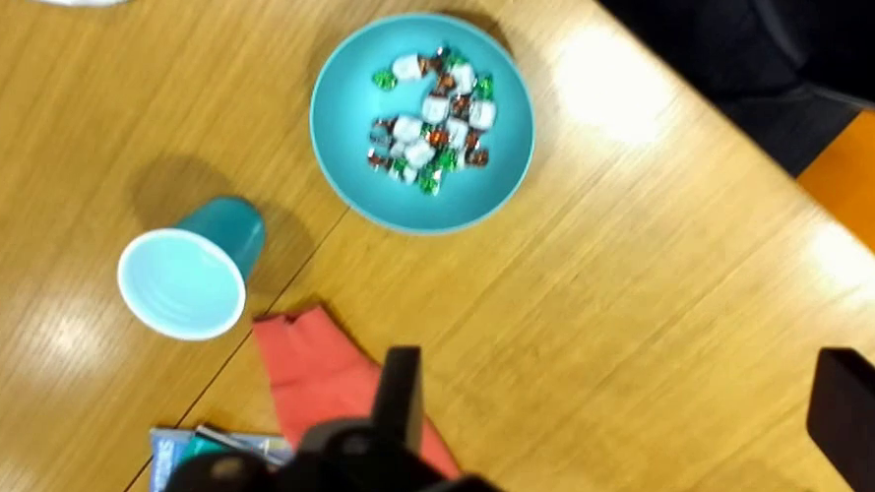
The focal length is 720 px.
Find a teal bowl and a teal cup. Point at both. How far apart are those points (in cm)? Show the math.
Teal bowl: at (348, 100), depth ≈ 56.4 cm
Teal cup: at (186, 265), depth ≈ 59.8 cm
Offset across the image ≈ 19.0 cm
Depth offset = 59.8 - 56.4 = 3.4 cm
Straight-line distance = √(offset across the image² + depth offset²) = √(19.0² + 3.4²) = 19.3 cm
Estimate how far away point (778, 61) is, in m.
1.34
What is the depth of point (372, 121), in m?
0.58
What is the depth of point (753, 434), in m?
0.76
